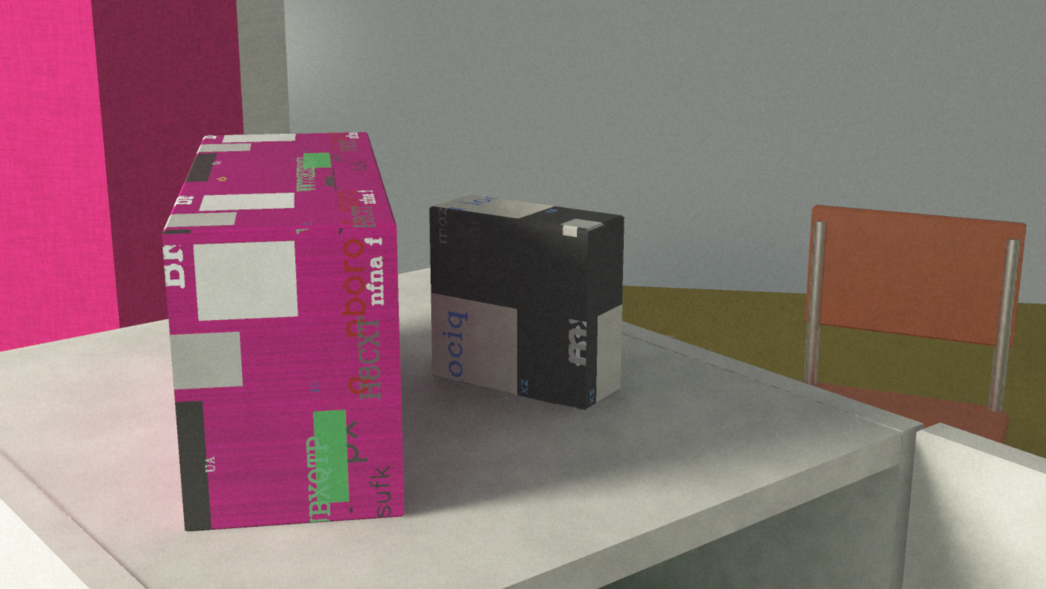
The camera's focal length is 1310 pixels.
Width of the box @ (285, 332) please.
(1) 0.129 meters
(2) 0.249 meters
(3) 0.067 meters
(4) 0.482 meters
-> (3)
